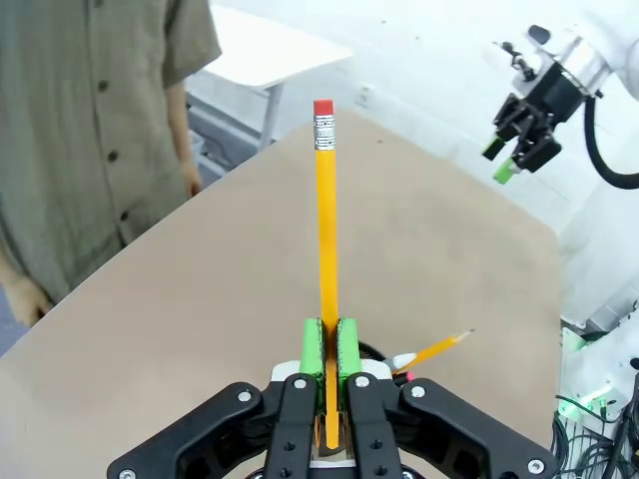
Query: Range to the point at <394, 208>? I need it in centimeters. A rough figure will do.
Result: 58 centimeters
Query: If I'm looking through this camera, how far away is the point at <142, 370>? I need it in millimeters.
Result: 310 millimeters
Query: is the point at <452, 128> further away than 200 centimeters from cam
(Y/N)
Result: N
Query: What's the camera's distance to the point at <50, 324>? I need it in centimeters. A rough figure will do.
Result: 30 centimeters
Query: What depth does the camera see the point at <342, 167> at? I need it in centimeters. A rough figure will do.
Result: 61 centimeters
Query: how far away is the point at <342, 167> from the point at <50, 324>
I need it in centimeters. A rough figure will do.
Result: 50 centimeters
